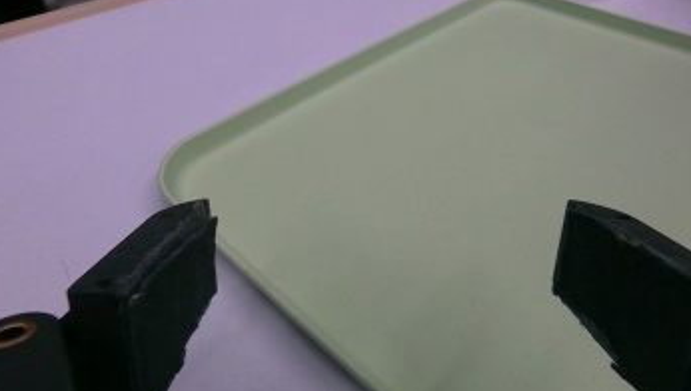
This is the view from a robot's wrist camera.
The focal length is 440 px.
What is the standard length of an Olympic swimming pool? 50 metres
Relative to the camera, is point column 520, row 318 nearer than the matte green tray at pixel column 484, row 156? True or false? true
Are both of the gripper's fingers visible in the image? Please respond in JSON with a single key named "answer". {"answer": "yes"}
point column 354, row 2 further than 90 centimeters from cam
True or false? false
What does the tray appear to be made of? The tray appears to be made of plastic.
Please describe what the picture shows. The picture shows an empty pale green tray with a raised rim resting on a light purple surface, with two dark gripper fingers in the foreground.
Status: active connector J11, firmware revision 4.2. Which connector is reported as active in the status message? The active connector is J11.
